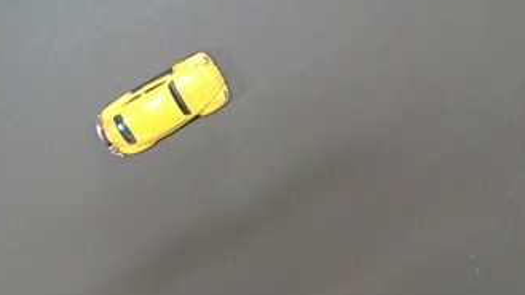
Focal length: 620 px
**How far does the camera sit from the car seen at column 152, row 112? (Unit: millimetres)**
485 mm

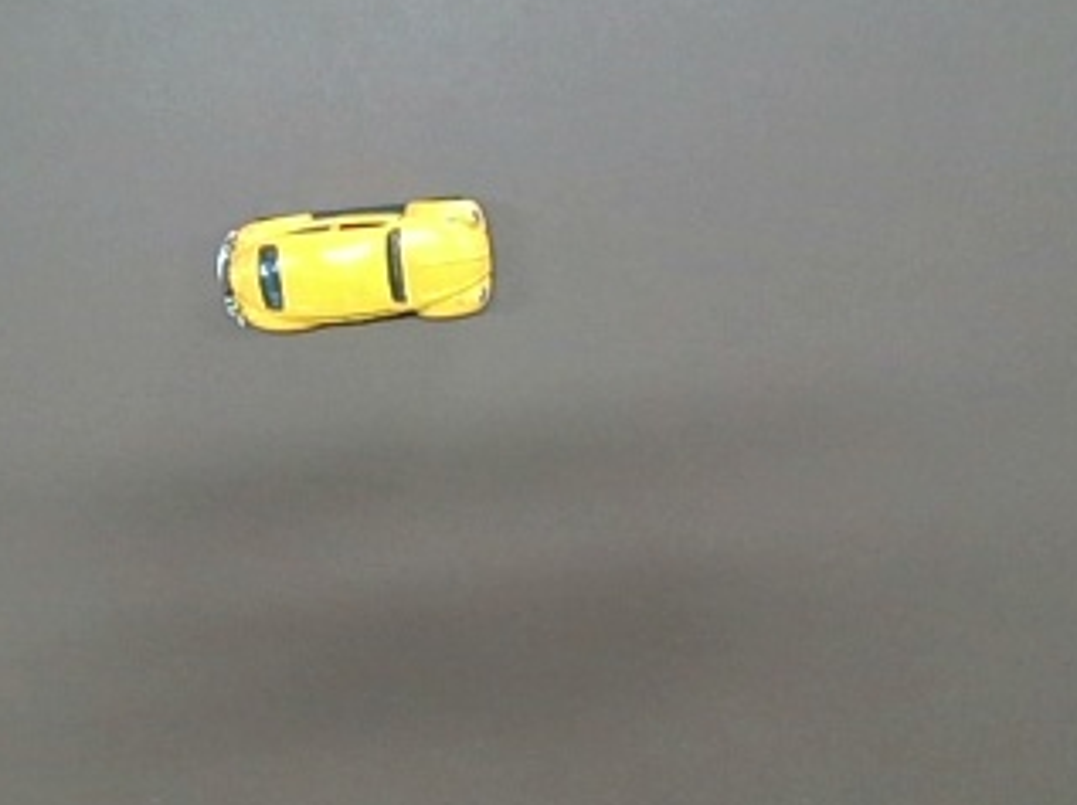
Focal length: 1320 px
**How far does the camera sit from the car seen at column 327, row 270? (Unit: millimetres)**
520 mm

